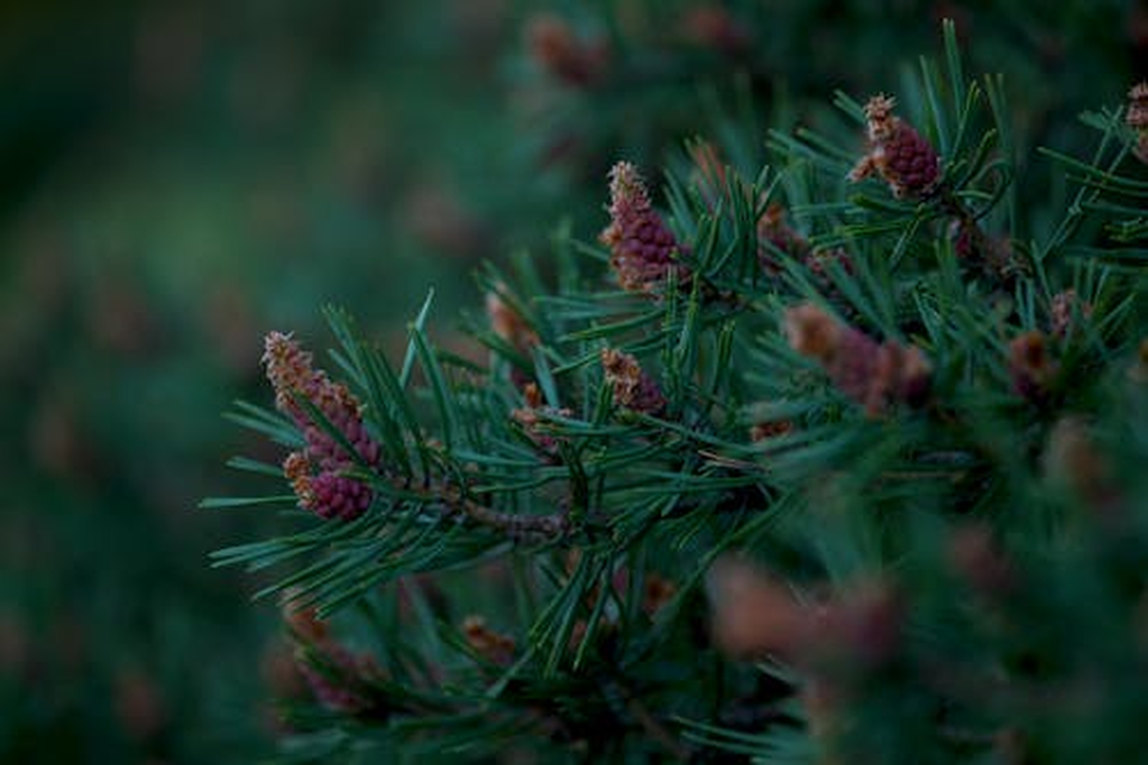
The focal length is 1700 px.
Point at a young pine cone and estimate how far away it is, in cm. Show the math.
Location: (639, 235)
Edges: (618, 164), (653, 290)
Size in pixels = √((653 - 618)² + (290 - 164)²) = 131 px
Physical size ≈ 2.9 cm
Distance = focal length · physical size / size in pixels = 1700 · 2.9 / 131 = 37.6 cm
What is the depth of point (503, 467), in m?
0.381
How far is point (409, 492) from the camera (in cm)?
37.0
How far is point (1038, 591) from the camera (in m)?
0.282
